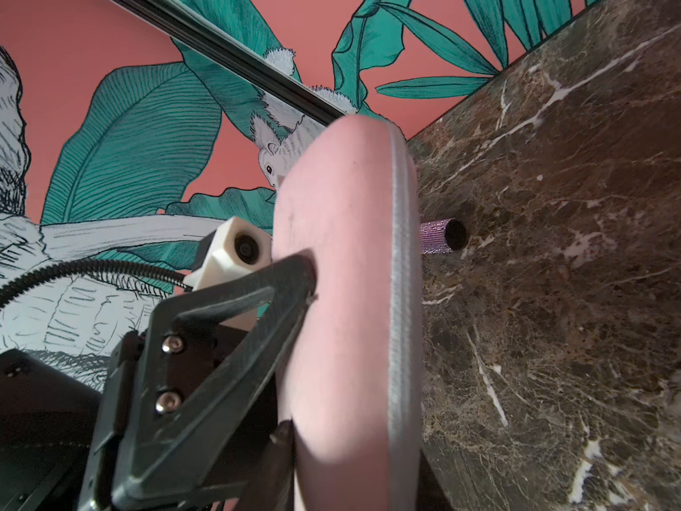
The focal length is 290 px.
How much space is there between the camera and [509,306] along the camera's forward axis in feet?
0.85

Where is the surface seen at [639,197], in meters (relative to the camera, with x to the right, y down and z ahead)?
(0.210, -0.038, 0.201)

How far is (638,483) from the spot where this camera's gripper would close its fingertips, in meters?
0.19

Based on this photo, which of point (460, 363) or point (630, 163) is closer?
point (630, 163)

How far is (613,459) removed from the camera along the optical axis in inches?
6.56

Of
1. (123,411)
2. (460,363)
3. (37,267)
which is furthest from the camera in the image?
(37,267)

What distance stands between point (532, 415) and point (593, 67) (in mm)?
293

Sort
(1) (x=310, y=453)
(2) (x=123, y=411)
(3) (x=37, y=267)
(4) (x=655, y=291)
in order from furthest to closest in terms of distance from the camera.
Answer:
(3) (x=37, y=267) > (4) (x=655, y=291) > (2) (x=123, y=411) > (1) (x=310, y=453)

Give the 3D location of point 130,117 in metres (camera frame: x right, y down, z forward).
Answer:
(-0.352, -0.214, 0.484)

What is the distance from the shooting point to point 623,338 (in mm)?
182

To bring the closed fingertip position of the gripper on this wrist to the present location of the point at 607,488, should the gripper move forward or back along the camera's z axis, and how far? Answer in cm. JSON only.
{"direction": "forward", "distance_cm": 7.1}

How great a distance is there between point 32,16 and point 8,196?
0.840 feet

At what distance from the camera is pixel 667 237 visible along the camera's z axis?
0.18 m

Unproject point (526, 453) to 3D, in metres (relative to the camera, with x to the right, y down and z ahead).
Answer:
(0.137, 0.137, 0.207)

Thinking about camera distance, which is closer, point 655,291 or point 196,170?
point 655,291

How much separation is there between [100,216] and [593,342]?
2.068ft

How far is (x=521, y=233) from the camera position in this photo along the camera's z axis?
27.7 cm

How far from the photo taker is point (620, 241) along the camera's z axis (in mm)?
202

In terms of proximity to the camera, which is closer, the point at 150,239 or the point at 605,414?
the point at 605,414

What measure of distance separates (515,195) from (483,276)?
84 millimetres

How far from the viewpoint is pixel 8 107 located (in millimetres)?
424

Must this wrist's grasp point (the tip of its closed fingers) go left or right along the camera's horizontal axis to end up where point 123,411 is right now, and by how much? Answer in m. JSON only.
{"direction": "left", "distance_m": 0.076}

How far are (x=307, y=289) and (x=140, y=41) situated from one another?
24.81 inches

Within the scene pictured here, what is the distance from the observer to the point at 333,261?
0.288 feet

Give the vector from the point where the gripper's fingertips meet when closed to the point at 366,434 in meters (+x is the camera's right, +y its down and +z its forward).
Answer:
(0.005, -0.012, -0.025)

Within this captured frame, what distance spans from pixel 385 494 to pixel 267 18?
0.60 metres

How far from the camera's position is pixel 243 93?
563 mm
